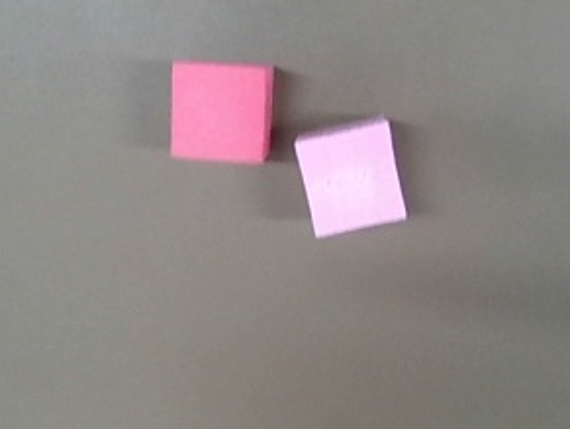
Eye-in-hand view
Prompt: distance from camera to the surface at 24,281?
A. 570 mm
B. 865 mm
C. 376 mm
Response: A

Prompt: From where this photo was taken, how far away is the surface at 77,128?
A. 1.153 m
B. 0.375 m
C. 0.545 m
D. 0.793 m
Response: C

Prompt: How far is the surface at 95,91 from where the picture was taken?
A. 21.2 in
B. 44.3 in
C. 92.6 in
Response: A

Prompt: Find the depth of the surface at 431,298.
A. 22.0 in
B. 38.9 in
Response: A

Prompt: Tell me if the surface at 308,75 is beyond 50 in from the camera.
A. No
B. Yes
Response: A

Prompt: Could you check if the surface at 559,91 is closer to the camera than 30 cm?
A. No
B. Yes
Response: A

